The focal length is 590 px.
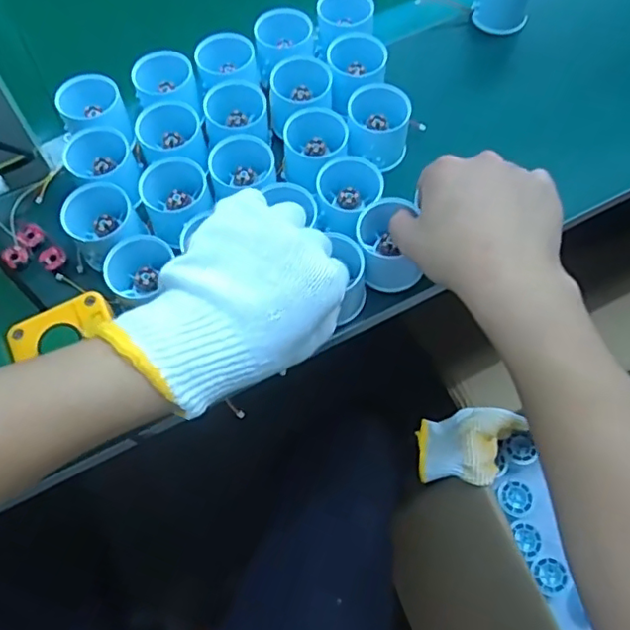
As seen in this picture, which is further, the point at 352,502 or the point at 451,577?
the point at 451,577

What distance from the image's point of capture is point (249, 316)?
0.32 meters

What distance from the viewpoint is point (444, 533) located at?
719 mm

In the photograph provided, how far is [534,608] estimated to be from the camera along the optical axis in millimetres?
638

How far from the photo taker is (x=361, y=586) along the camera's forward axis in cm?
52.9

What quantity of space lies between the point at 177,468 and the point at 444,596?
0.37 metres

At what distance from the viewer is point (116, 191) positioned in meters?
0.46

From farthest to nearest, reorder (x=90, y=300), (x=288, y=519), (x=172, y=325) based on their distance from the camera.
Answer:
(x=288, y=519)
(x=90, y=300)
(x=172, y=325)

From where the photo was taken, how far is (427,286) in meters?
0.46

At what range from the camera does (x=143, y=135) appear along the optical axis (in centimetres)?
48.7

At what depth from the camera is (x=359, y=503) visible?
1.910 ft

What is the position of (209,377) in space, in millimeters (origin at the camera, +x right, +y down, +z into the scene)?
(-56, 33, 313)

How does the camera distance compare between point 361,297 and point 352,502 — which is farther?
point 352,502

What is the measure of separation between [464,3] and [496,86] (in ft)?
0.30

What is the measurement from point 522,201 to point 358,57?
0.25 meters

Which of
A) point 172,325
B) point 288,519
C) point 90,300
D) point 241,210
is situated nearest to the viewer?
point 172,325

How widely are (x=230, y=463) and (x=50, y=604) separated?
26.9cm

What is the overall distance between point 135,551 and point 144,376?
539 millimetres

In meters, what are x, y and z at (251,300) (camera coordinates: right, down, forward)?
(-0.035, -0.008, 0.323)

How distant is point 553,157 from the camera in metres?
0.62

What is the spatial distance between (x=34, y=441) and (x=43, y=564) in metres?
0.49

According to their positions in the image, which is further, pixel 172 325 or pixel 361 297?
pixel 361 297

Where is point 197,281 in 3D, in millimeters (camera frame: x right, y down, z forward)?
(-65, -18, 326)
